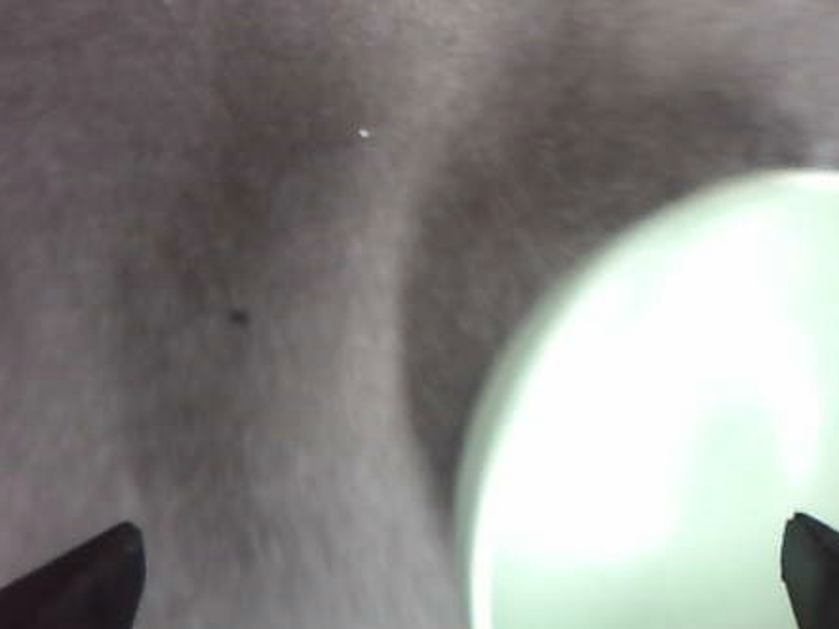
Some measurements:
### how much to nudge the hand left or right for the green bowl @ (758, 487)
Reply in plain English.
Roughly 2.9 in to the right for the green bowl @ (758, 487).

### How much does the wrist need to advance for the fingertips to be even with the green bowl @ (758, 487)? Reply in plain English.
3.6 in along the approach axis.

